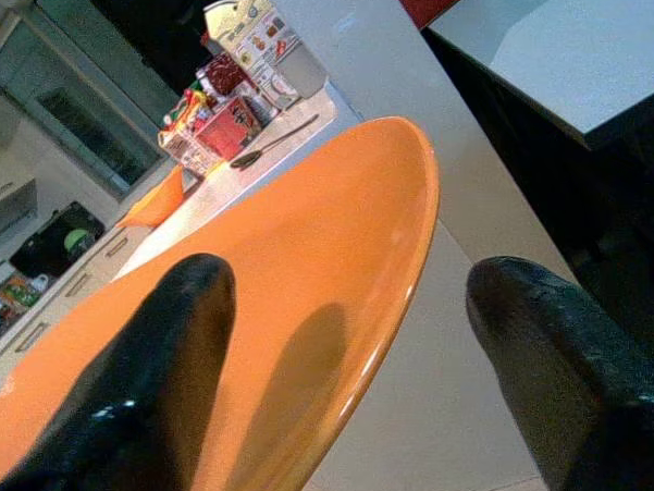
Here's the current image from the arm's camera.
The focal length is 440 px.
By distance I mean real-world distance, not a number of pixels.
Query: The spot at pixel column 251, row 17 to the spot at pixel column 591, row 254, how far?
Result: Roughly 92.5 cm in a straight line.
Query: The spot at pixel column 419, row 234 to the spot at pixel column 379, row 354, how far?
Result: Roughly 3.3 cm in a straight line.
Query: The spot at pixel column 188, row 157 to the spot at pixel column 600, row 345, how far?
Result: Roughly 102.0 cm in a straight line.
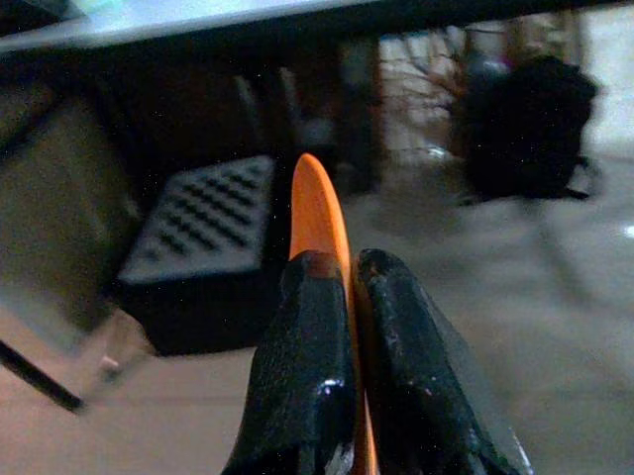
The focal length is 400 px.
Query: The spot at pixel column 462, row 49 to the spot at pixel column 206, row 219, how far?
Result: Roughly 75.9 cm in a straight line.
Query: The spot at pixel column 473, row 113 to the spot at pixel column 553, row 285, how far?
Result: Roughly 46.3 cm in a straight line.
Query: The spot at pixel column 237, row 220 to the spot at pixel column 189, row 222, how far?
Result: Roughly 11.3 cm in a straight line.
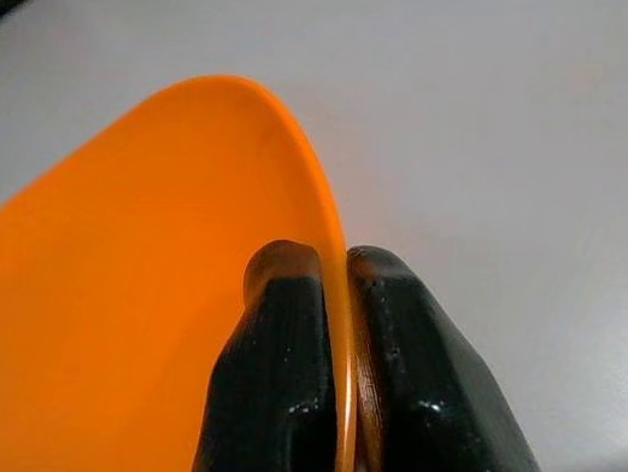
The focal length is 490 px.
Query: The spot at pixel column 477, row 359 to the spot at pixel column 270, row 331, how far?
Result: Roughly 3.0 cm in a straight line.
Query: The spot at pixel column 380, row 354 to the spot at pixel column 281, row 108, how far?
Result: Roughly 6.6 cm in a straight line.
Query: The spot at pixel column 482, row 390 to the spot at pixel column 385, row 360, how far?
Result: Roughly 1.3 cm in a straight line.
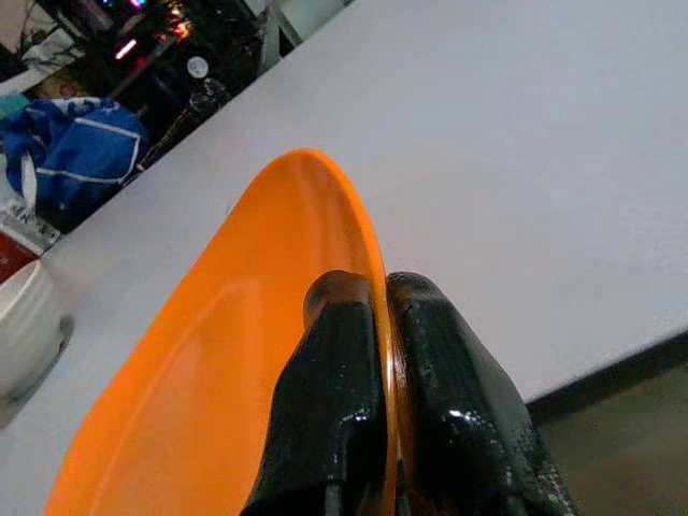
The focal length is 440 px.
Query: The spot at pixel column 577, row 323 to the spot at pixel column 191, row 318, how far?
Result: Roughly 17.6 cm in a straight line.
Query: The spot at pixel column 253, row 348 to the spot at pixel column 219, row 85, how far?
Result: Roughly 88.6 cm in a straight line.
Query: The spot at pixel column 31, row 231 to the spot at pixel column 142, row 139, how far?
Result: Roughly 27.6 cm in a straight line.
